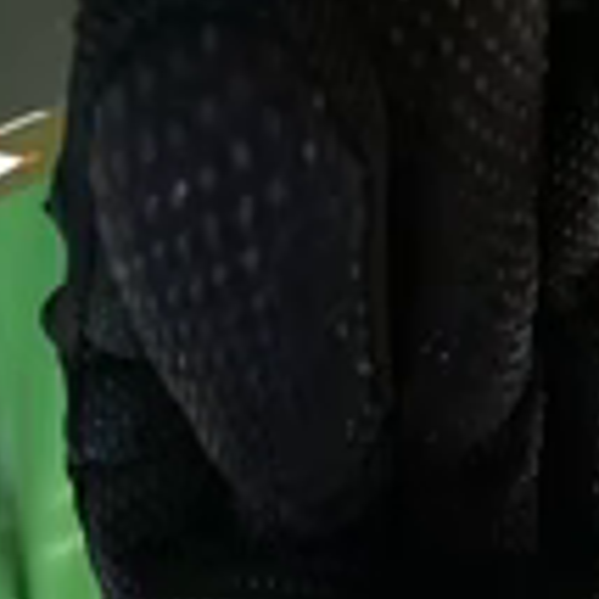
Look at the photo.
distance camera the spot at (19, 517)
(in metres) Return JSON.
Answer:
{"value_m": 1.388}
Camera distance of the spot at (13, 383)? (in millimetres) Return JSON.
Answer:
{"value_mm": 1370}
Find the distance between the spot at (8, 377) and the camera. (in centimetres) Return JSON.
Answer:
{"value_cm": 137.2}
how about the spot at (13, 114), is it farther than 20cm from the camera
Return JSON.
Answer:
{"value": true}
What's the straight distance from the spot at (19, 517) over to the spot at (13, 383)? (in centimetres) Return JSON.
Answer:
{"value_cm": 15.5}
